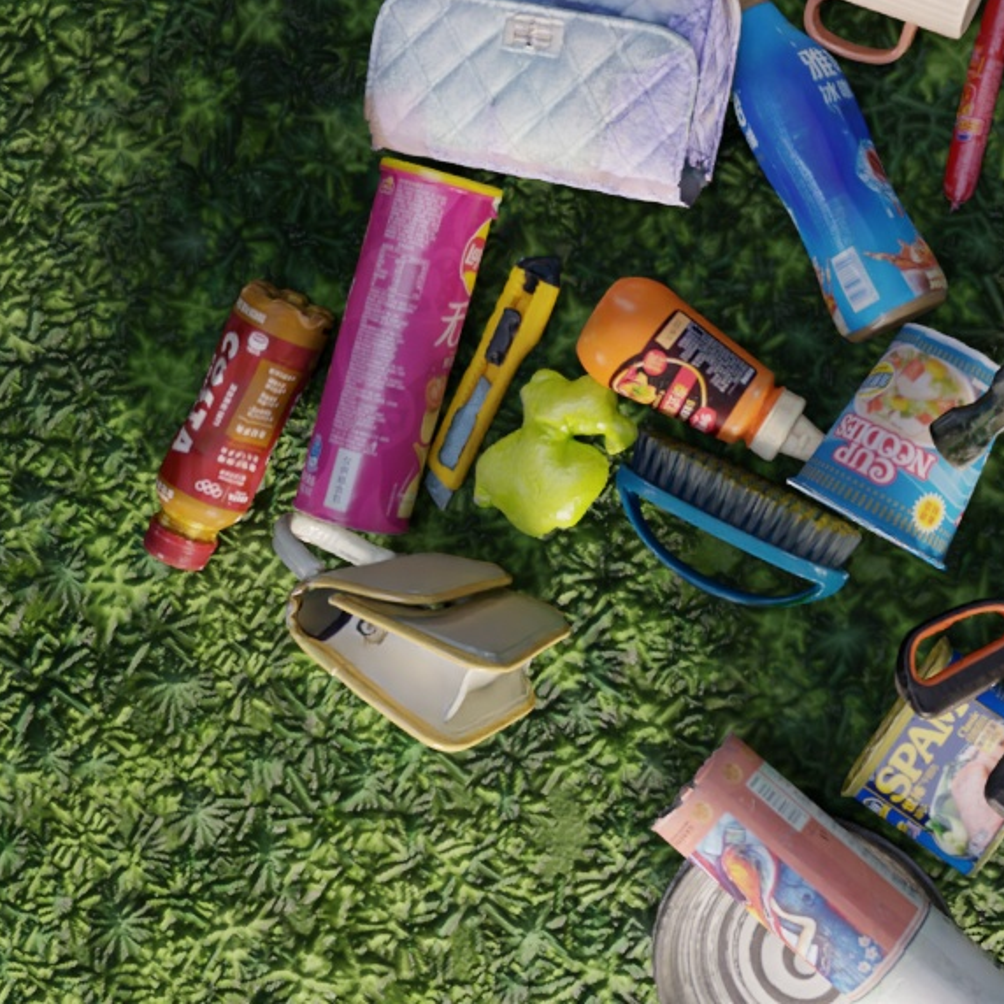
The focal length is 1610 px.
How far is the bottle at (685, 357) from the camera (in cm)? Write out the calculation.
Edges: (592, 311), (819, 441)
Physical span across the line of sight ~ 14.8 cm
Apparent span = sqrt((819 - 592)**2 + (441 - 311)**2) = 262 px
Distance from the camera = focal length * physical span / apparent span = 1610 * 14.8 / 262 = 90.9 cm
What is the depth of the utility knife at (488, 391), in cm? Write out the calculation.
Edges: (547, 257), (432, 502)
Physical span across the line of sight ~ 16.0 cm
Apparent span = sqrt((547 - 432)**2 + (502 - 257)**2) = 271 px
Distance from the camera = focal length * physical span / apparent span = 1610 * 16.0 / 271 = 95.1 cm
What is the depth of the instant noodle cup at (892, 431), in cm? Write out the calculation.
Edges: (971, 347), (866, 529)
Physical span across the line of sight ~ 11.4 cm
Apparent span = sqrt((971 - 866)**2 + (529 - 347)**2) = 210 px
Distance from the camera = focal length * physical span / apparent span = 1610 * 11.4 / 210 = 87.4 cm
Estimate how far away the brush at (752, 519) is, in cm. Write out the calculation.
Edges: (615, 474), (847, 581)
Physical span across the line of sight ~ 14.4 cm
Apparent span = sqrt((847 - 615)**2 + (581 - 474)**2) = 255 px
Distance from the camera = focal length * physical span / apparent span = 1610 * 14.4 / 255 = 90.9 cm
